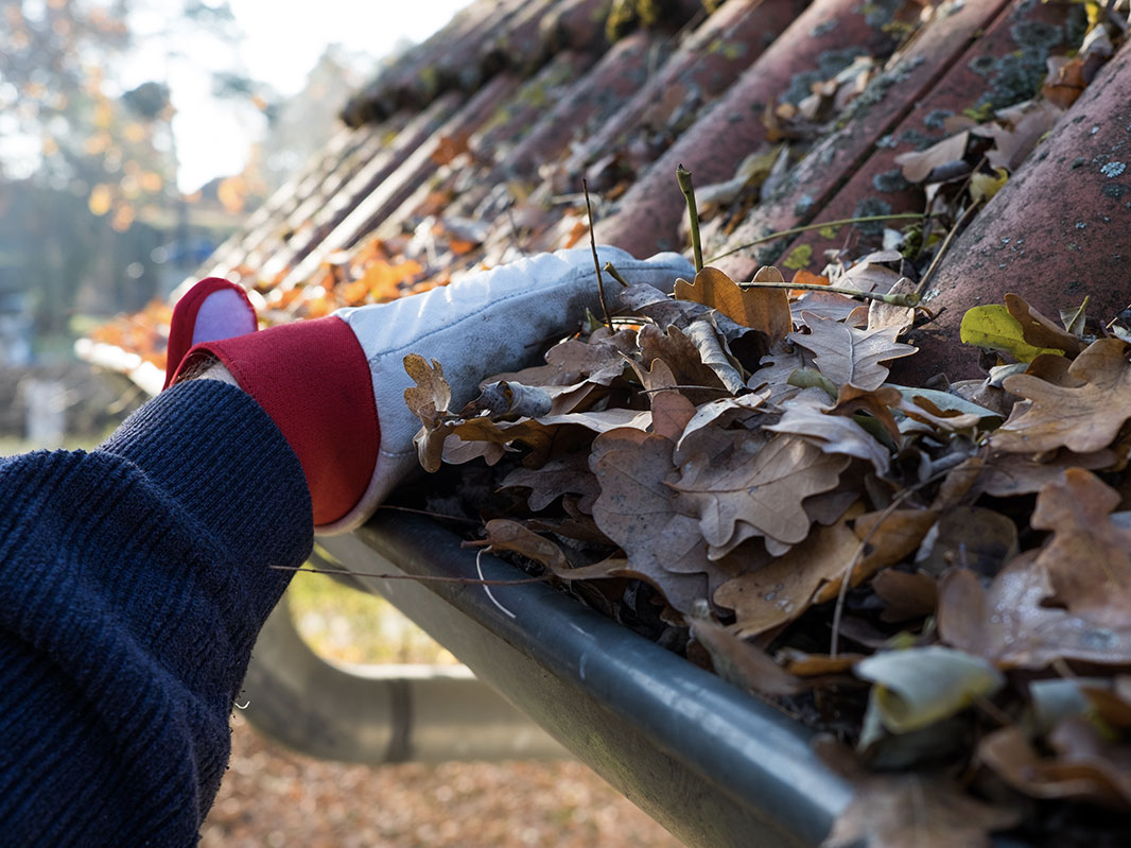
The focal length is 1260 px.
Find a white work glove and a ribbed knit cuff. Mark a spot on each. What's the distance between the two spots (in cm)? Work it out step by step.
White work glove: pixel (371, 347), depth: about 54.2 cm
Ribbed knit cuff: pixel (225, 479), depth: about 49.2 cm
Difference across the image: about 7.2 cm
Depth difference = 54.2 - 49.2 = 5.0 cm
Total distance = sqrt(difference across the image^2 + depth difference^2) = sqrt(7.2^2 + 5.0^2) = 8.8 cm
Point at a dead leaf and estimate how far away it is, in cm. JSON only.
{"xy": [1033, 625], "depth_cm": 33.6}
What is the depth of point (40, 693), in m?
0.414
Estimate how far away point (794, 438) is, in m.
0.407
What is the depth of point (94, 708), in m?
0.417
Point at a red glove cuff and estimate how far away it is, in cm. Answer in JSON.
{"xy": [311, 401], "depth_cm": 53.0}
